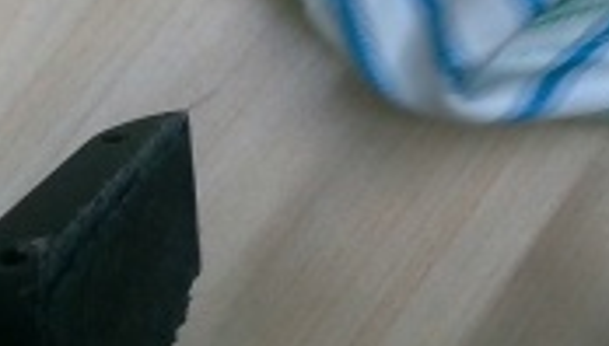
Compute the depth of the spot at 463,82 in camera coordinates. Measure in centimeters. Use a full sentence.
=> From the viewpoint of this photo, the spot at 463,82 is 11.2 cm away.
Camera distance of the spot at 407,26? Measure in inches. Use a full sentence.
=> The camera is separated from the spot at 407,26 by 4.5 in.
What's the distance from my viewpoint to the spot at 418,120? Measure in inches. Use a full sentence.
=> Along the camera's viewing axis, the spot at 418,120 is 5.0 in out.
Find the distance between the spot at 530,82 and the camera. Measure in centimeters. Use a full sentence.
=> The depth of the spot at 530,82 is 11.5 cm.
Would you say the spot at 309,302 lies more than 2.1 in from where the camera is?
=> Yes.
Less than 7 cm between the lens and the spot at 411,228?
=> No.
